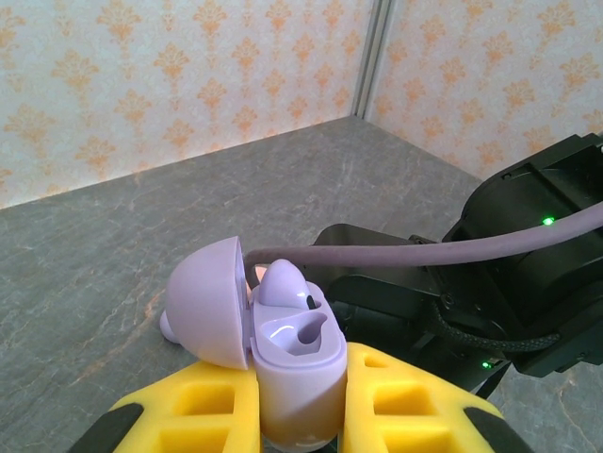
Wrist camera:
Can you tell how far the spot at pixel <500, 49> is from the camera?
About 68.1 cm.

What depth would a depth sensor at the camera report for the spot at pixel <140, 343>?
About 37.8 cm.

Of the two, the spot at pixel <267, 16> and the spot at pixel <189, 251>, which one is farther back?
The spot at pixel <267, 16>.

